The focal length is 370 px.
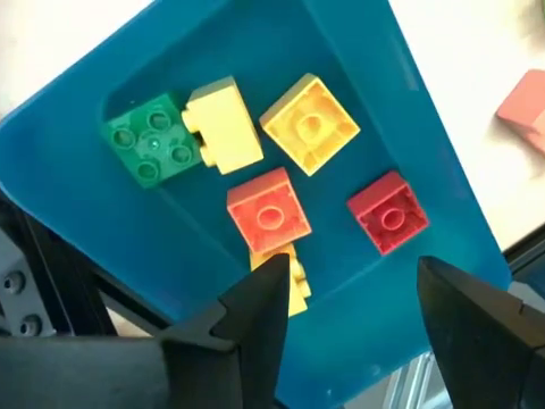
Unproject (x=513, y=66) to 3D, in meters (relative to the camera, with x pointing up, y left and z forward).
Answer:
(0.075, -0.130, 0.185)

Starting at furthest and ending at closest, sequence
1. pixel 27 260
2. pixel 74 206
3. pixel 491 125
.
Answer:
pixel 491 125 → pixel 27 260 → pixel 74 206

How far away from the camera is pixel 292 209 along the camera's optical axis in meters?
0.178

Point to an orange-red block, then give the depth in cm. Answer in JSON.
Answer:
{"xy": [267, 210], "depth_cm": 17.9}

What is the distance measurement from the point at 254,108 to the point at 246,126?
0.107ft

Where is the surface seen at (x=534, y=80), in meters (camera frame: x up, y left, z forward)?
(0.066, -0.139, 0.181)

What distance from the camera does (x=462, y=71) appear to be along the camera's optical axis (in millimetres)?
183

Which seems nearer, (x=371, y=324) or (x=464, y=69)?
(x=464, y=69)

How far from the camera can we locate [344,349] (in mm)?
209

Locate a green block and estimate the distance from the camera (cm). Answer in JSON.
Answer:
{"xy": [148, 136], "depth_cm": 15.7}

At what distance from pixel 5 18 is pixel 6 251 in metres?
0.090

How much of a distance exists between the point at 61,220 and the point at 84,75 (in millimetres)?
46

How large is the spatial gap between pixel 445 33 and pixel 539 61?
6.2 centimetres

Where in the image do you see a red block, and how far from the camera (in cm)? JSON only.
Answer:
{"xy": [390, 213], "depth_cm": 18.9}

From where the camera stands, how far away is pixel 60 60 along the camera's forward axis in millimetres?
161

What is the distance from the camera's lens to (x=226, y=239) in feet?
0.681

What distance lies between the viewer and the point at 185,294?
17.1 cm

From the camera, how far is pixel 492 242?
15.0 centimetres

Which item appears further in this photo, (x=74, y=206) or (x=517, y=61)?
(x=517, y=61)

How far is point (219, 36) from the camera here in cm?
16.2
